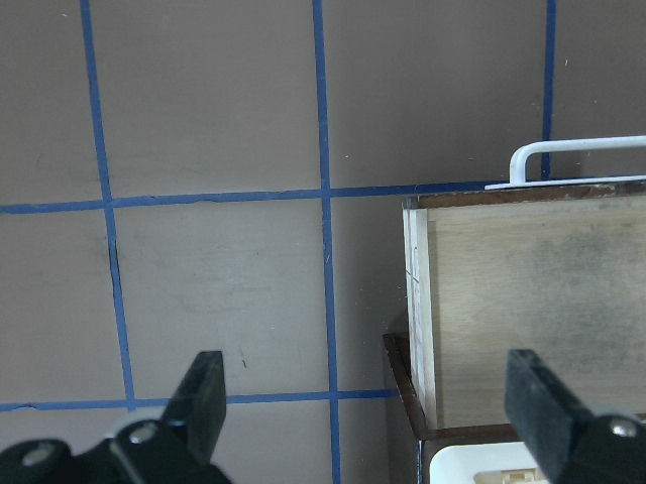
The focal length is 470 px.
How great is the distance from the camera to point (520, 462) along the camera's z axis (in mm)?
327

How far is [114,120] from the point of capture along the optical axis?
50.2 centimetres

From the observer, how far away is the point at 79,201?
0.516 meters

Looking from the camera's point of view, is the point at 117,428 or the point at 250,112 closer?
the point at 250,112

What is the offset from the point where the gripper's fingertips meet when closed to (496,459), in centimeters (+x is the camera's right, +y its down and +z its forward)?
(10.4, 11.4, 16.9)

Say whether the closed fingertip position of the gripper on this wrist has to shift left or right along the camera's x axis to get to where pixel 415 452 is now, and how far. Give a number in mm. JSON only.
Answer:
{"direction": "right", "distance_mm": 50}

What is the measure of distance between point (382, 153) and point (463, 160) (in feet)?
0.292

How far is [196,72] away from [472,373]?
0.404 metres

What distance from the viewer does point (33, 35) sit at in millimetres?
488

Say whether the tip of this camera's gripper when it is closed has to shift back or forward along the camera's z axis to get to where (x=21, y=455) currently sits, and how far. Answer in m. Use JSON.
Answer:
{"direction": "back", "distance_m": 0.069}

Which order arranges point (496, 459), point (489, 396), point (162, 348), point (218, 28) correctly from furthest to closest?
point (162, 348), point (218, 28), point (489, 396), point (496, 459)

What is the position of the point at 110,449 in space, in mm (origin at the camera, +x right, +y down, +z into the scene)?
(-44, 42, 94)

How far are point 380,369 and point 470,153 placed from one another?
0.264 m

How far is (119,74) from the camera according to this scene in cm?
49.4

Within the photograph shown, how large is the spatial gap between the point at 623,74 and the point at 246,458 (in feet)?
1.981

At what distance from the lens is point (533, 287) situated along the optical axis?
0.405 meters

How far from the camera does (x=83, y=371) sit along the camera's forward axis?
547mm

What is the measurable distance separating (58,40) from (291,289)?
0.359 meters

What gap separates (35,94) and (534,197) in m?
0.501

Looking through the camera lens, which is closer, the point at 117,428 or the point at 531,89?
the point at 531,89

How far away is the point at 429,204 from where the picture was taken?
1.090 ft

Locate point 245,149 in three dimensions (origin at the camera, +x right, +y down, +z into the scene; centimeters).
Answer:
(-9.2, -9.8, 50.8)

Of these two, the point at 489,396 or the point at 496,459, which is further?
the point at 489,396

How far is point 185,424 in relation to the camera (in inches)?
4.27

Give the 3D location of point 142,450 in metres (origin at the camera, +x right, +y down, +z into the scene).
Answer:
(-0.037, 0.041, 0.093)

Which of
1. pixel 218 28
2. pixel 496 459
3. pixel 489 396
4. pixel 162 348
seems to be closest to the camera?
pixel 496 459

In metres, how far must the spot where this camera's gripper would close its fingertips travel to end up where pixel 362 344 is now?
0.392
